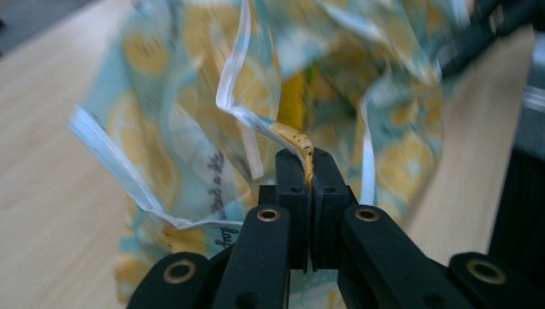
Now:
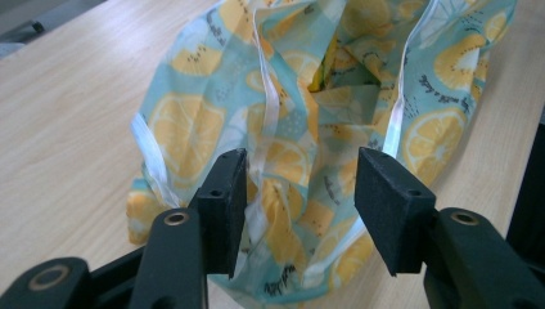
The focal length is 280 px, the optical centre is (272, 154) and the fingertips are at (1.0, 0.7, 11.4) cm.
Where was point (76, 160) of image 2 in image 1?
[52, 204]
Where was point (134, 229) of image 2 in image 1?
[121, 291]
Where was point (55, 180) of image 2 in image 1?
[31, 228]
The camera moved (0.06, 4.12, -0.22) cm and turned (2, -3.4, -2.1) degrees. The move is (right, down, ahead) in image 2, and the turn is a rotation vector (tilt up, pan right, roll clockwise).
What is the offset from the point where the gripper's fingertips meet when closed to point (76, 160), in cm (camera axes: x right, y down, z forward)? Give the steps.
In image 1: (52, 204)
Lens distortion: small
With the camera's turn undone = (52, 204) rotated by (-2, 3.4, 2.1) degrees = (75, 204)
Disparity in y = 204 - 160 = 44 px
Pixels from centre = 204 - 154 = 50 px
Depth = (focal length · move down - pixels from centre · move ahead) / disparity = (280 · 4.12 - 50 · (-0.22)) / 44 = (1153.6 - (-11)) / 44 = 1164.6 / 44 = 26.5 cm
Right of the camera ≈ -18.8 cm
Down from the camera ≈ 0.5 cm
From the fingertips = (right, down, depth) - fingertips = (-18.8, 0.5, 26.5) - (1.0, 0.7, 11.4) = (-19.8, -0.2, 15.1) cm
Between the fingers? no
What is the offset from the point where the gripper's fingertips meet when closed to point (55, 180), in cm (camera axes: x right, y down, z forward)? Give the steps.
In image 1: (31, 228)
Lens distortion: small
With the camera's turn undone = (31, 228) rotated by (-2, 3.4, 2.1) degrees = (54, 226)
Disparity in y = 226 - 180 = 46 px
Pixels from centre = 226 - 154 = 72 px
Depth = (focal length · move down - pixels from centre · move ahead) / disparity = (280 · 4.12 - 72 · (-0.22)) / 46 = (1153.6 - (-15.84)) / 46 = 1169.44 / 46 = 25.4 cm
Right of the camera ≈ -19.9 cm
Down from the camera ≈ 2.4 cm
From the fingertips = (right, down, depth) - fingertips = (-19.9, 2.4, 25.4) - (1.0, 0.7, 11.4) = (-20.9, 1.7, 14.0) cm
Between the fingers? no
